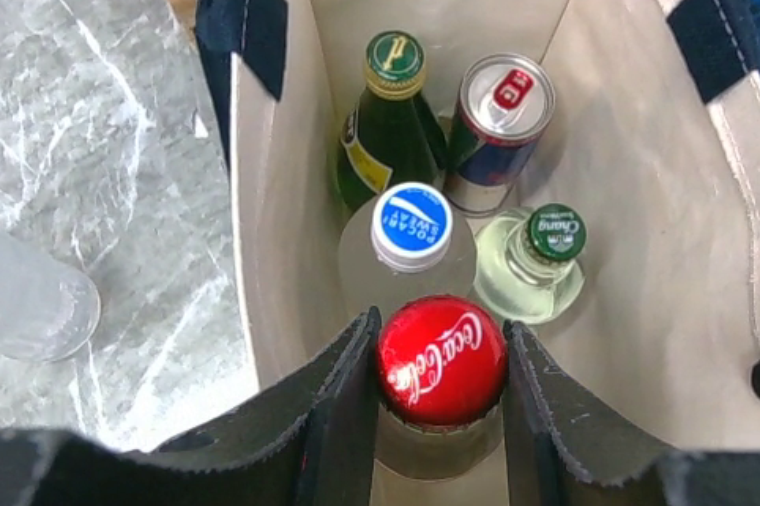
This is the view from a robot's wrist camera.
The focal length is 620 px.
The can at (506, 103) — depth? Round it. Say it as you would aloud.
thirteen inches
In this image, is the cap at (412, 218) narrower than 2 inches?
yes
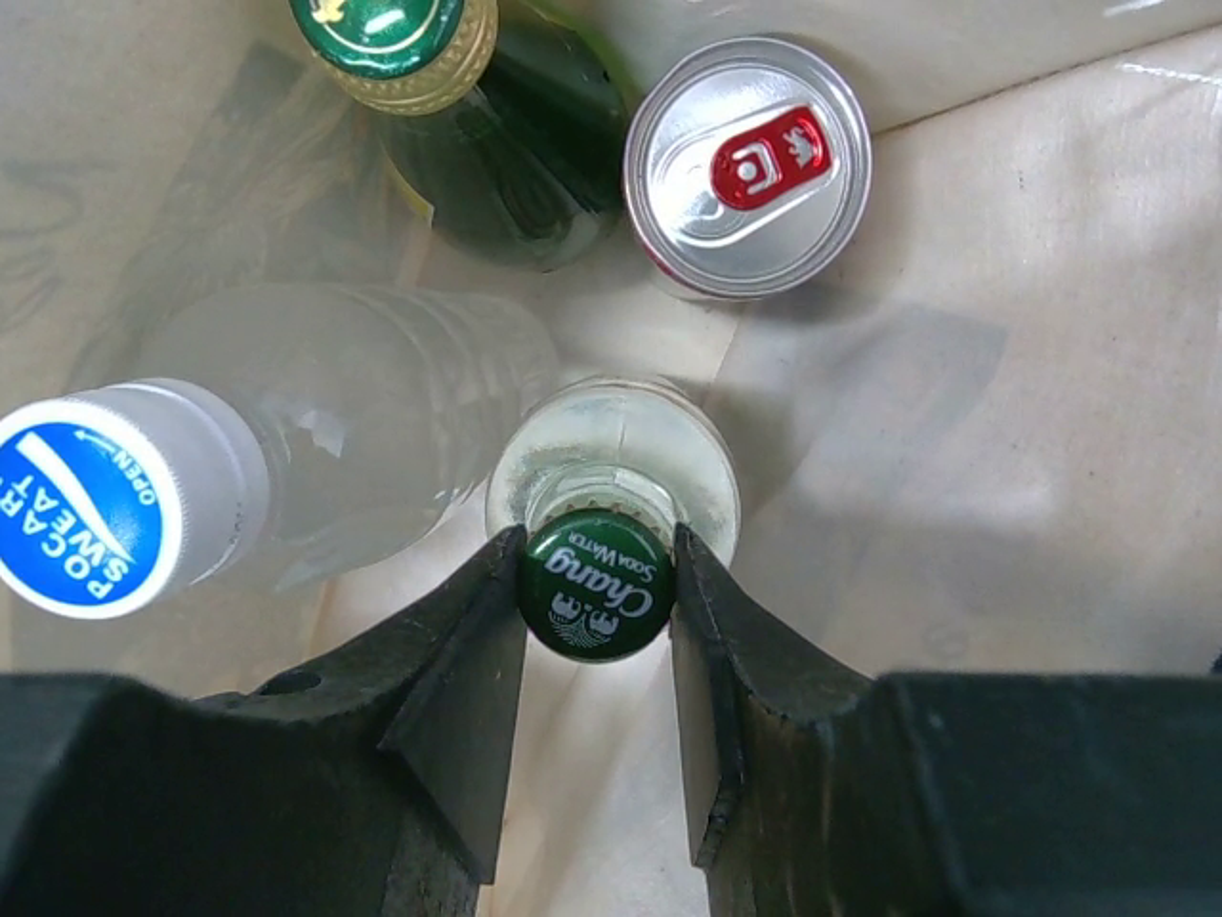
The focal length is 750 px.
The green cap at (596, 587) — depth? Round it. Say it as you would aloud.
five inches
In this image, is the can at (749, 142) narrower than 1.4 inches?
no
